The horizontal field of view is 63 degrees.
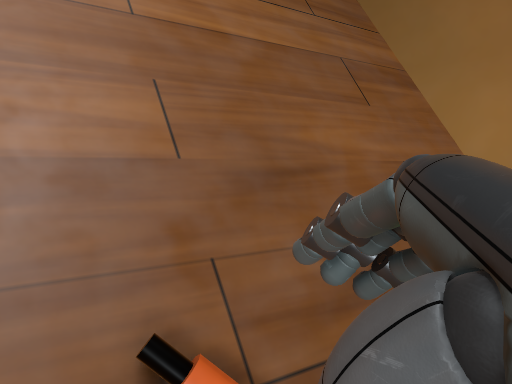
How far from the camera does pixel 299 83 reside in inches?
19.64

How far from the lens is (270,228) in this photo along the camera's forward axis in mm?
348

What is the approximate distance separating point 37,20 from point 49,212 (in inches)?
7.42

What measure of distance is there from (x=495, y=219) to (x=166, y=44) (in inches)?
15.44

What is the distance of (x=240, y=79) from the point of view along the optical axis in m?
0.45

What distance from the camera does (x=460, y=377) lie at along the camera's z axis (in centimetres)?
7.5

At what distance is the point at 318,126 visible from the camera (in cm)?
46.7

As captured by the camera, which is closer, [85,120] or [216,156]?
[85,120]

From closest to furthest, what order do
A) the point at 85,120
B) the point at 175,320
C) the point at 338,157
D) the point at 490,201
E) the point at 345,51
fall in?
the point at 490,201, the point at 175,320, the point at 85,120, the point at 338,157, the point at 345,51

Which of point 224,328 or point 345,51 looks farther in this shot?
point 345,51

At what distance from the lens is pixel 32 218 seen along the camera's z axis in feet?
0.85

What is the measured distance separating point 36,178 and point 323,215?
236 millimetres

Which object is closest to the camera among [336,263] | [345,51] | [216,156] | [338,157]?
[336,263]

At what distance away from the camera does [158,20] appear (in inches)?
17.18

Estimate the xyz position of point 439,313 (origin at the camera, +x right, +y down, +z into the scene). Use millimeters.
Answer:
(35, 23, 80)

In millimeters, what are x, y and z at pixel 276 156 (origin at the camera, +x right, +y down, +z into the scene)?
(20, -34, 403)

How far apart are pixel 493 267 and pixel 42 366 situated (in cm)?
22.2

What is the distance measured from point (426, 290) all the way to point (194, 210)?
25.0 cm

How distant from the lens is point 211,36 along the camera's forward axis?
1.530 feet

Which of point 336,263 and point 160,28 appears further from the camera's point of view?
point 160,28

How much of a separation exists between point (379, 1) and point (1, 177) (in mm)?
934

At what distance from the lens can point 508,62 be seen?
0.75 meters

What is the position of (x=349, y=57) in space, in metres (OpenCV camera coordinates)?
(0.134, -0.193, 0.604)
